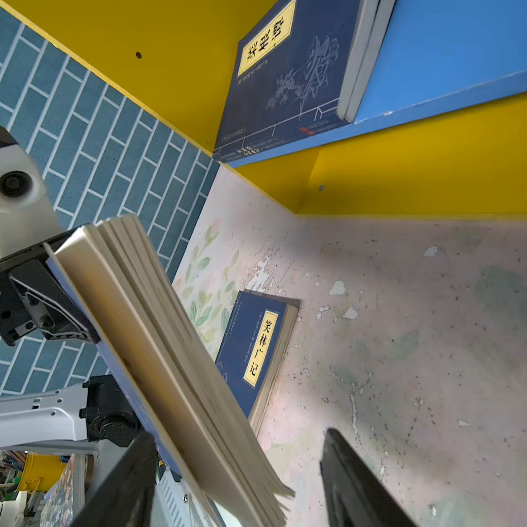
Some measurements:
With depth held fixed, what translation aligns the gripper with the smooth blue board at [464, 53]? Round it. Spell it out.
Twelve centimetres to the right and twelve centimetres up
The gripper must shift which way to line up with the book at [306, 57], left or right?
Right
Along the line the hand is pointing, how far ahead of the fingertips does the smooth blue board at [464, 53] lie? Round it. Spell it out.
Thirteen centimetres
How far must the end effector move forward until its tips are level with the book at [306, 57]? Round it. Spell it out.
Twenty-two centimetres
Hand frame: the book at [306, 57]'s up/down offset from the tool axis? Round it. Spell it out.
Thirteen centimetres up
